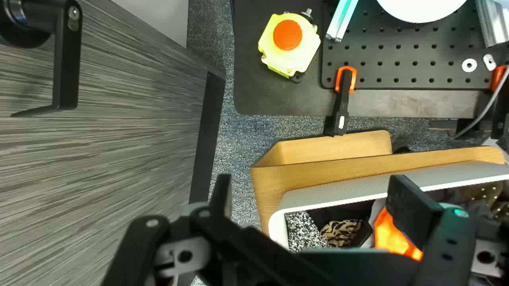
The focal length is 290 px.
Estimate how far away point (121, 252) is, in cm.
9.2
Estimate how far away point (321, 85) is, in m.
0.480
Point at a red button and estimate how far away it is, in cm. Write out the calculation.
Position in the image: (288, 43)
Edge pixels: (272, 35), (302, 35)
Size in pixels = 302 - 272 = 30 px
True size ≈ 4.5 cm
Depth = focal length * true size / size in pixels = 290 * 4.5 / 30 = 43.5 cm
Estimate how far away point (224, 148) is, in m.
1.372
